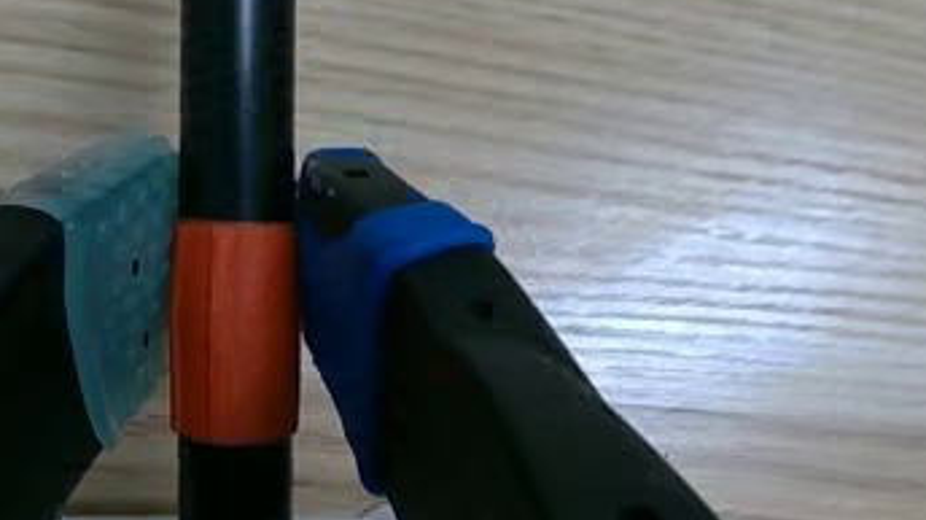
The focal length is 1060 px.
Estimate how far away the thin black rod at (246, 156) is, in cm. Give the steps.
Physical size: about 1.2 cm
Opposite edges: (179, 156), (294, 156)
Size in pixels = 294 - 179 = 115 px
Distance = focal length * physical size / size in pixels = 1060 * 1.2 / 115 = 11.1 cm
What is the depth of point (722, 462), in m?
0.181
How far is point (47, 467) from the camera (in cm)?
9.3
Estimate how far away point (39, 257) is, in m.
0.088
